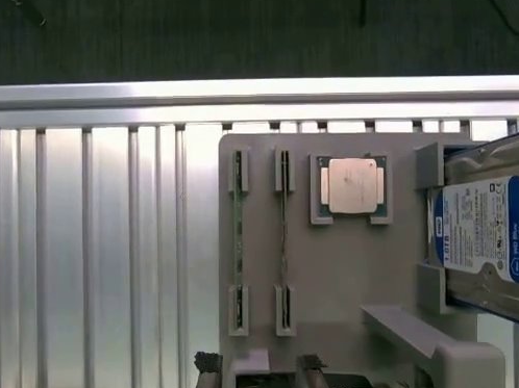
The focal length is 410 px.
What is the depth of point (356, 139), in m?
0.34
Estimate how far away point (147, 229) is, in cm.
34.3
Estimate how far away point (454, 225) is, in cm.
28.4
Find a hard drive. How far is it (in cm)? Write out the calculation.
Location: (500, 214)
Edge pixels: (500, 139), (500, 315)
Span in the image = 315 - 139 = 176 px
Real span ≈ 10.2 cm
Distance = focal length · real span / span in the image = 410 · 10.2 / 176 = 23.8 cm
